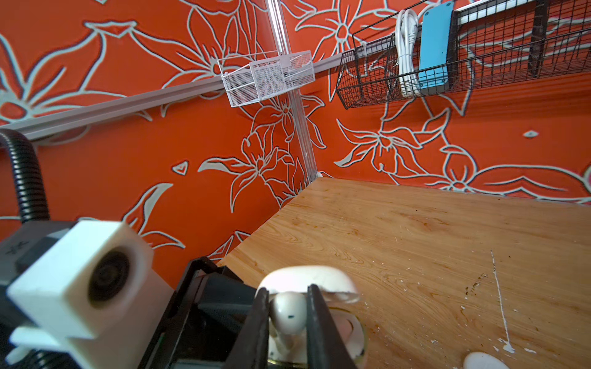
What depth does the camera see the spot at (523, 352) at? roughly 26 centimetres
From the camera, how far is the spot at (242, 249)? roughly 60 centimetres
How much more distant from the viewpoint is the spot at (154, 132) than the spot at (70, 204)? roughly 9 centimetres
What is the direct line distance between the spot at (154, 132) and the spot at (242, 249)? roughly 37 centimetres
